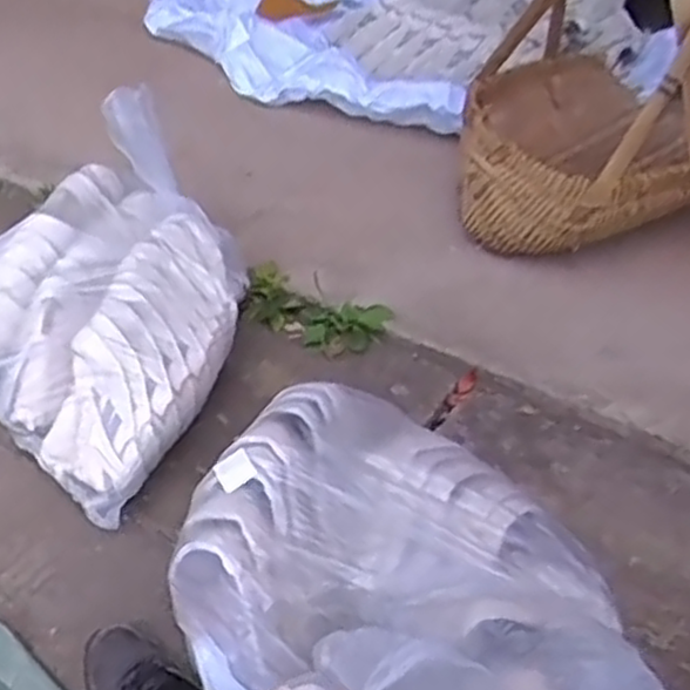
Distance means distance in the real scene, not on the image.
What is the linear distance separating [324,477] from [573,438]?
0.429 meters

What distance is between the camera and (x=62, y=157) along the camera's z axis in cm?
180.9

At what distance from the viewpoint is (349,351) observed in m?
1.369

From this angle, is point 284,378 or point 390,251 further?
point 390,251

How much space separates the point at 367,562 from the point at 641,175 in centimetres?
71.6

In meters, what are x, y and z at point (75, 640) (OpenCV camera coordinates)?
(-0.310, 0.339, 0.951)

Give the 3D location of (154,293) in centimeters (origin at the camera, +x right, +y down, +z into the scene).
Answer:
(-25.8, -6.8, 117.0)

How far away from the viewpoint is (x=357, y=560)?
915 mm

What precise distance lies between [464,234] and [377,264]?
15.5cm

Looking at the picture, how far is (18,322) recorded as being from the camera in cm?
117.7

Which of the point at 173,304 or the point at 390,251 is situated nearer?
the point at 173,304

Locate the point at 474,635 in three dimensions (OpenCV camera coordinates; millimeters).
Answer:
(117, 263, 782)

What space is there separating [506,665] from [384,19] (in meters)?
1.513

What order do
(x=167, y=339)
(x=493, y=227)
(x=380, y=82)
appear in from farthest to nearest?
(x=380, y=82) → (x=493, y=227) → (x=167, y=339)

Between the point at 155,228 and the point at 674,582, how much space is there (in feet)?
2.672

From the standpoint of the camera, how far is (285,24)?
211.4 cm

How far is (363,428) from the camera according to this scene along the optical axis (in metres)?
1.057

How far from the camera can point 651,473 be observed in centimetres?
117.3

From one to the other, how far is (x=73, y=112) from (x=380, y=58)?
70.6 centimetres

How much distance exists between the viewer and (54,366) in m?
1.109

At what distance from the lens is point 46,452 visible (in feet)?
3.589

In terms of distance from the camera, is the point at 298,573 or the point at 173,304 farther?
the point at 173,304

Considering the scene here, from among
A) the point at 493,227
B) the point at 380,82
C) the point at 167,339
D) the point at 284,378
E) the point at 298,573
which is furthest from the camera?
the point at 380,82
